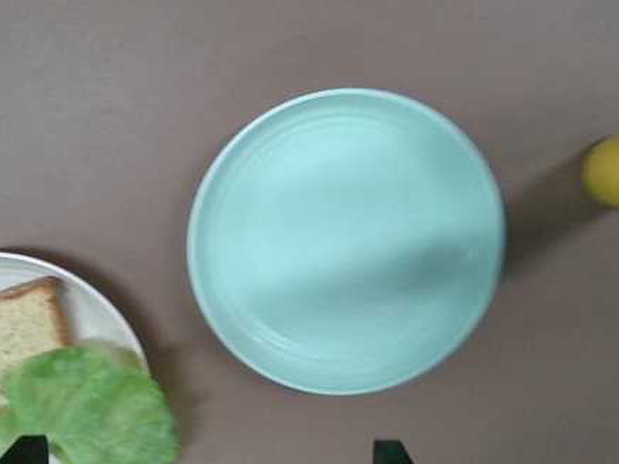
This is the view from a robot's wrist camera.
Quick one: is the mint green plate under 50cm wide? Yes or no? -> Yes.
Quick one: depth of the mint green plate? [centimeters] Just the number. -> 37.0
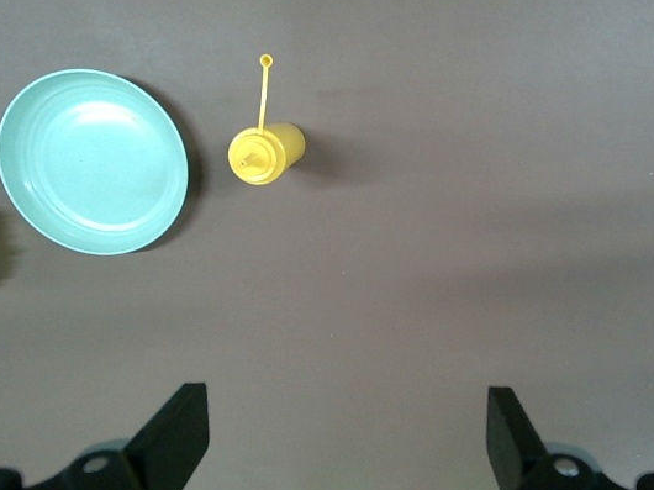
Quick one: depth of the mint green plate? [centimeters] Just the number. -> 52.6
